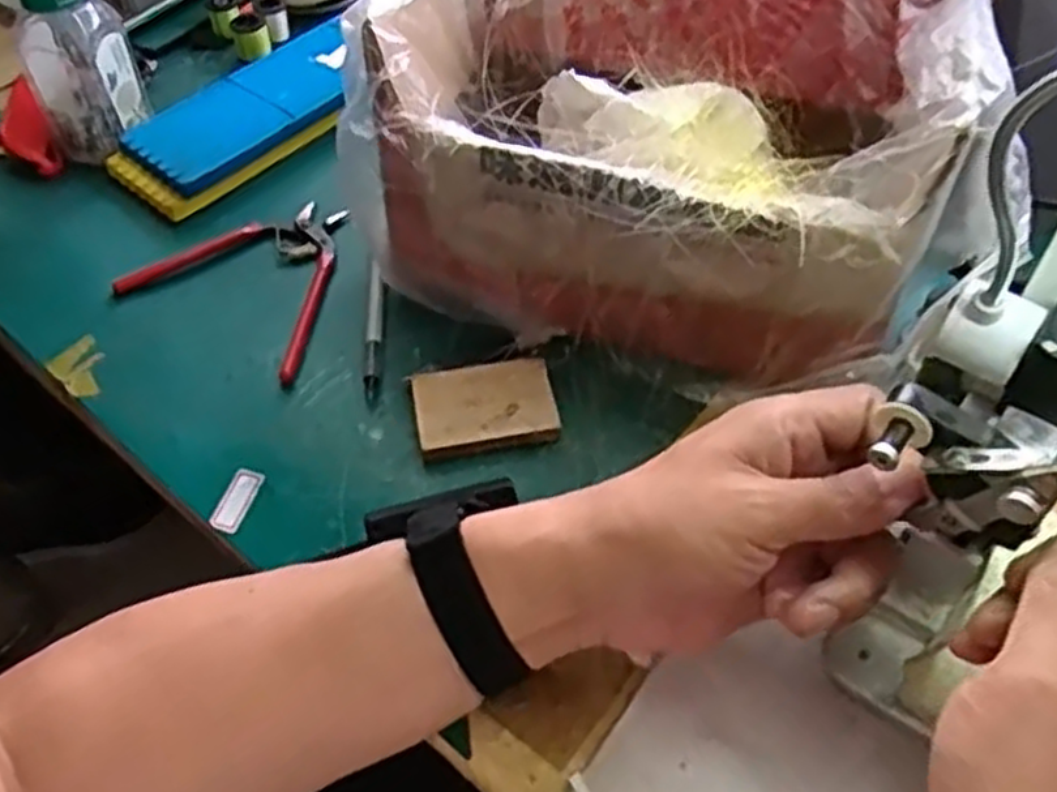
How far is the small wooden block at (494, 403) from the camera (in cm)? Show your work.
Edge pixels: (414, 419), (554, 395)
Actual size parallel to the image plane ≈ 7.5 cm
Apparent size = sqrt((554 - 414)^2 + (419 - 395)^2) = 142 px
Focal length ≈ 940 px
Depth = focal length * actual size / apparent size = 940 * 7.5 / 142 = 49.6 cm
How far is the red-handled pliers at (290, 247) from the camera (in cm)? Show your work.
Edge pixels: (117, 277), (298, 376)
Actual size parallel to the image plane ≈ 12.6 cm
Apparent size = sqrt((298 - 117)^2 + (376 - 277)^2) = 206 px
Depth = focal length * actual size / apparent size = 940 * 12.6 / 206 = 57.5 cm
